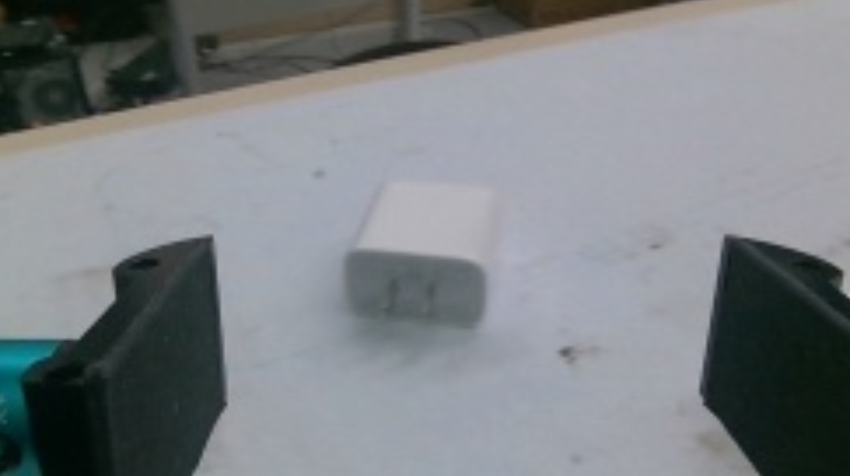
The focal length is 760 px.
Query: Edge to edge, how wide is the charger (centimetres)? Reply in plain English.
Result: 4.5cm, roughly.
